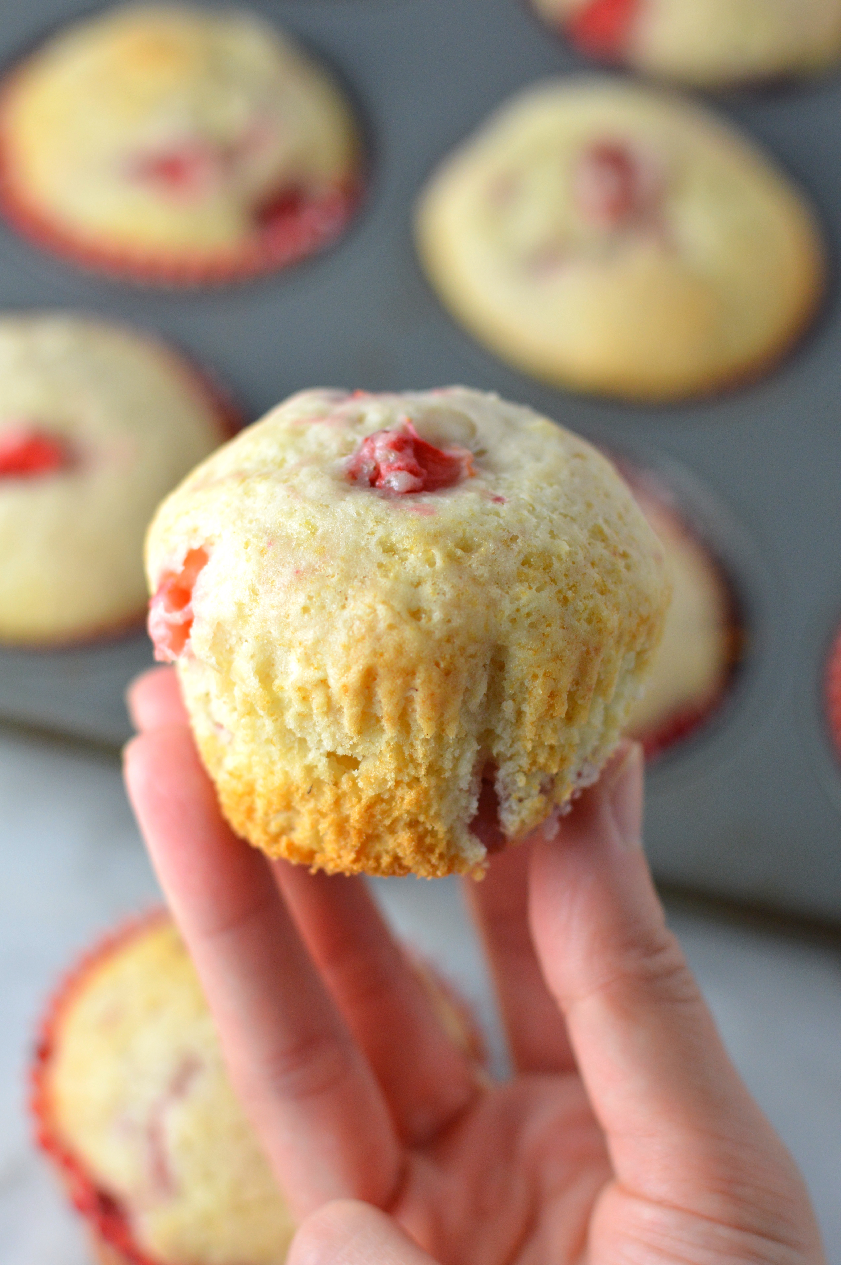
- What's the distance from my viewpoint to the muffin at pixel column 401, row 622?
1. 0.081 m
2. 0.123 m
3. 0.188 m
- 3
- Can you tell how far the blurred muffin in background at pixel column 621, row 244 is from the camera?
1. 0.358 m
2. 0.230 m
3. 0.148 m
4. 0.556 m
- 1
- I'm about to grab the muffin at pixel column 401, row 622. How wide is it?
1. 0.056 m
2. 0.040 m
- 1
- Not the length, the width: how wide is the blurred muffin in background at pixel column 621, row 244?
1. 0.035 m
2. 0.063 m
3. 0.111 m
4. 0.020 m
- 2
